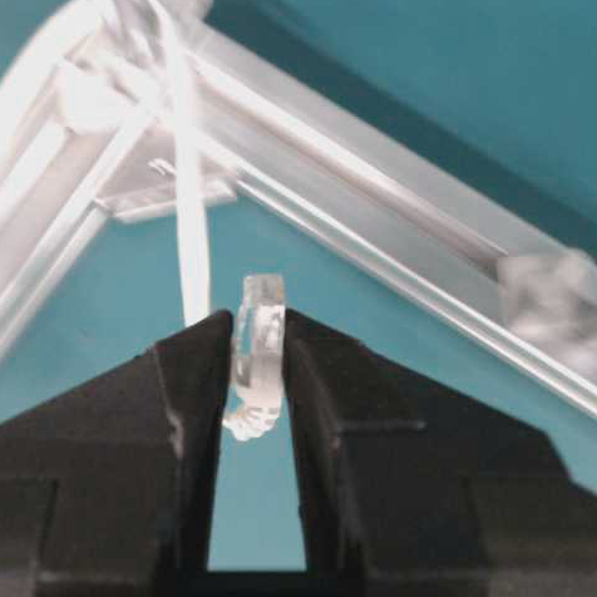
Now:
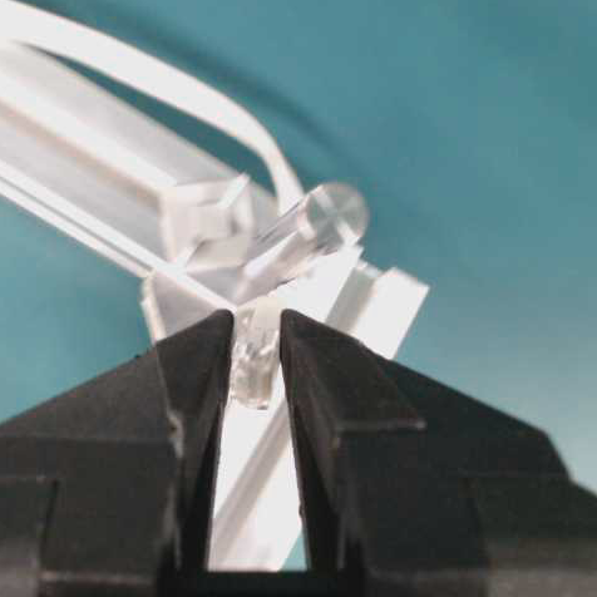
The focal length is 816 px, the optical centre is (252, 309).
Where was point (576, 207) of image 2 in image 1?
out of view
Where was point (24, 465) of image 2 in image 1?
on the gripper
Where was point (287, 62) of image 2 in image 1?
out of view
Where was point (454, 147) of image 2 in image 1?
out of view
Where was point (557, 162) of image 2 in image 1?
out of view
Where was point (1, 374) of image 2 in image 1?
out of view
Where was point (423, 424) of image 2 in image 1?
on the gripper
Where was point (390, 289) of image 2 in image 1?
out of view
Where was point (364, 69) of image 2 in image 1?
out of view
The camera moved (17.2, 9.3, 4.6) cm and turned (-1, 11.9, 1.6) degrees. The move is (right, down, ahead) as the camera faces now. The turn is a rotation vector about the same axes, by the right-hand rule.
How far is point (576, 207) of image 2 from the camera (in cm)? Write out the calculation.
Match in image 1: out of view, so can't triangulate
Estimated depth ~ 23.3 cm
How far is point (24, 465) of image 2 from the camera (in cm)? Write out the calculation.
Match in image 1: it moves with the camera, so can't triangulate
Estimated depth ~ 7.8 cm
